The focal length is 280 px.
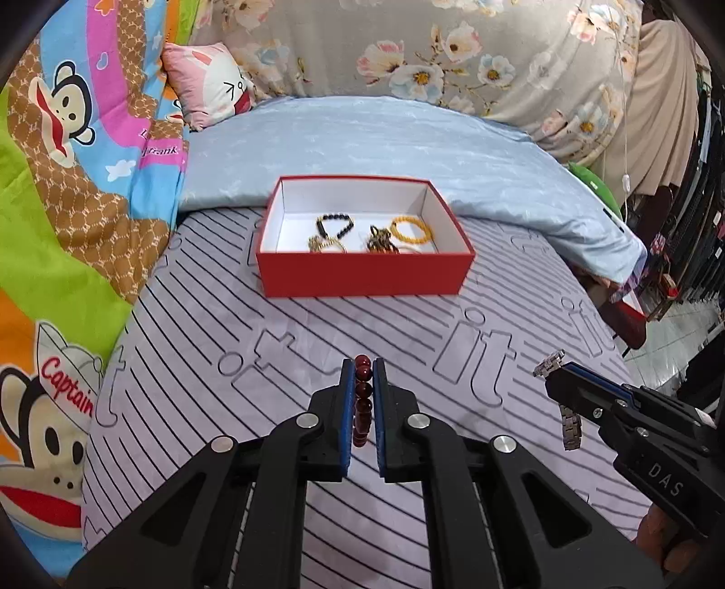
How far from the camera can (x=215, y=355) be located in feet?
0.80

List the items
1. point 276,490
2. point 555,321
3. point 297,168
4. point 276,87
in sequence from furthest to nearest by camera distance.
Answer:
1. point 276,87
2. point 297,168
3. point 555,321
4. point 276,490

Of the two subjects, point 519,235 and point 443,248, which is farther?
point 519,235

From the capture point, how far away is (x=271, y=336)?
0.27m

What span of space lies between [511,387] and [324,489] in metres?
0.20

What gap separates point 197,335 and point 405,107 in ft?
3.45

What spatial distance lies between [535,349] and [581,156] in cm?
123.5

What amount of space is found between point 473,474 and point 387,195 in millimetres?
409

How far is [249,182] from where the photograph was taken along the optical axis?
0.41m

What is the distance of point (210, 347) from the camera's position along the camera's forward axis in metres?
0.25

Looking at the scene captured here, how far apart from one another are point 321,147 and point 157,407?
0.57m

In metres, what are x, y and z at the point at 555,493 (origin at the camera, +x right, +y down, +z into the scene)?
(0.046, 0.048, 0.042)

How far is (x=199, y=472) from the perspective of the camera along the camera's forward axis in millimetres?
53

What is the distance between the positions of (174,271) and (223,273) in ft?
0.25

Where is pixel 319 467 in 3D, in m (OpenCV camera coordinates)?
(-0.012, 0.048, 0.066)

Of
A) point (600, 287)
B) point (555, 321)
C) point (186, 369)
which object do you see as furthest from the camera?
point (600, 287)

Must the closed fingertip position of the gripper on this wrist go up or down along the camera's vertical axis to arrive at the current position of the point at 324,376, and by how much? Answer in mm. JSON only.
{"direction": "down", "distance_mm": 40}

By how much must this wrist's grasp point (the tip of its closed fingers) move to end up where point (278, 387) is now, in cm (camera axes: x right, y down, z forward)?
(-7.5, 4.9, 10.2)

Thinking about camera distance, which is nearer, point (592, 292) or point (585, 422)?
point (585, 422)

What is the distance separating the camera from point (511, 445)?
61 mm

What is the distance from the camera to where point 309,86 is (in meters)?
0.88

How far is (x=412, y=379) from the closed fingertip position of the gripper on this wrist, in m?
0.14

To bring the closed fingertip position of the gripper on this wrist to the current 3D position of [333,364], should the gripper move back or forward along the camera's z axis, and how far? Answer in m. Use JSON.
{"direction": "forward", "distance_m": 0.125}

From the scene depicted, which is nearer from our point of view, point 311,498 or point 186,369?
point 311,498

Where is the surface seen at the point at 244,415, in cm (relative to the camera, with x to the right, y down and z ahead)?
(-10.2, 10.5, 21.0)

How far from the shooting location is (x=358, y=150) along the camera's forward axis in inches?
21.67

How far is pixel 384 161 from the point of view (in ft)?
1.69
